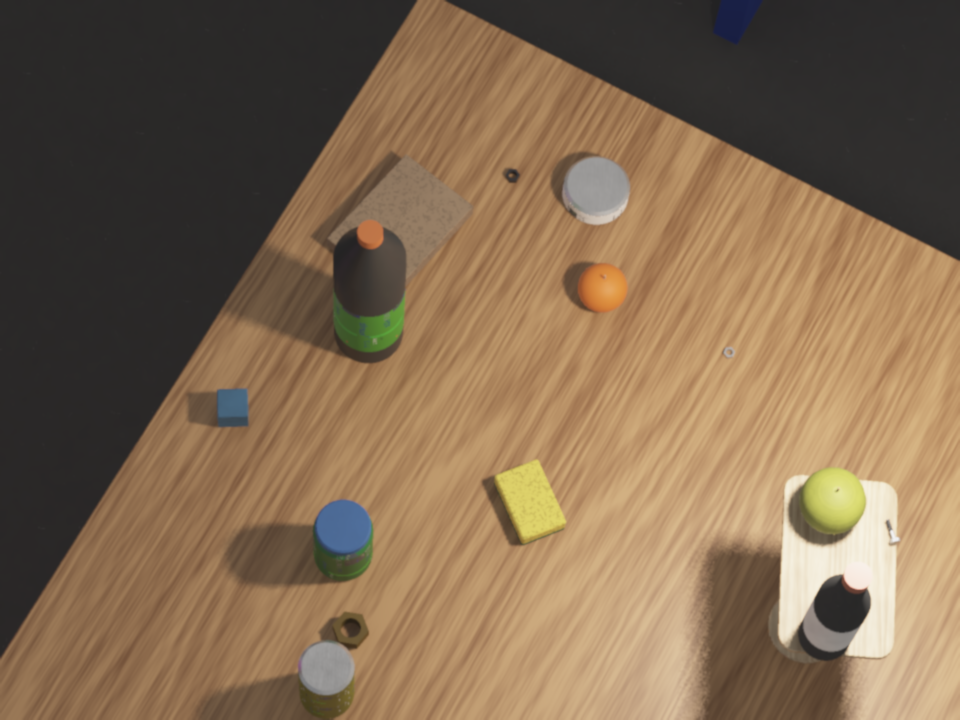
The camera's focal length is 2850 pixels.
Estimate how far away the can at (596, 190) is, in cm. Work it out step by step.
Physical size ≈ 9.0 cm
Endpoints: (596, 156), (596, 224)
Size in pixels = 224 − 156 = 68 px
Distance = focal length × physical size ÷ size in pixels = 2850 × 9.0 ÷ 68 = 377.2 cm
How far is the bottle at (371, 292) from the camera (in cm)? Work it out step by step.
Physical size ≈ 8.5 cm
Endpoints: (333, 292), (404, 292)
Size in pixels = 404 − 333 = 71 px
Distance = focal length × physical size ÷ size in pixels = 2850 × 8.5 ÷ 71 = 341.2 cm
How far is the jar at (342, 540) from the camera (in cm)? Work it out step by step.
Physical size ≈ 7.0 cm
Endpoints: (313, 540), (372, 540)
Size in pixels = 372 − 313 = 59 px
Distance = focal length × physical size ÷ size in pixels = 2850 × 7.0 ÷ 59 = 338.1 cm
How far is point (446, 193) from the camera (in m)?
3.65
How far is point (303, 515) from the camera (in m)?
3.51
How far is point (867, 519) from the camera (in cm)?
327.1
